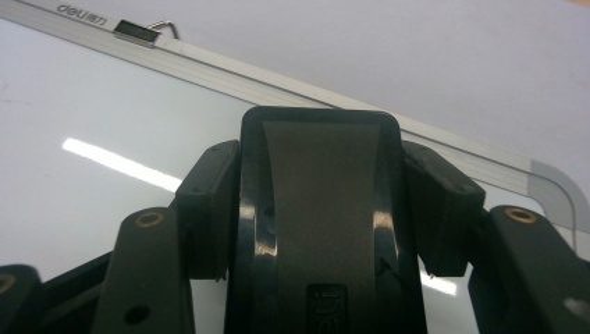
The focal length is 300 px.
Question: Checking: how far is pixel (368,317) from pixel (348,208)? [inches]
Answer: around 1.1 inches

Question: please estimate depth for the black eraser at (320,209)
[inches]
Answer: around 3.3 inches

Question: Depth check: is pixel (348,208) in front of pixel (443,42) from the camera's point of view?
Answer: yes

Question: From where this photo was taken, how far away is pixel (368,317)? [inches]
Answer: around 2.8 inches

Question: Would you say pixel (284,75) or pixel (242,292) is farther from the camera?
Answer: pixel (284,75)

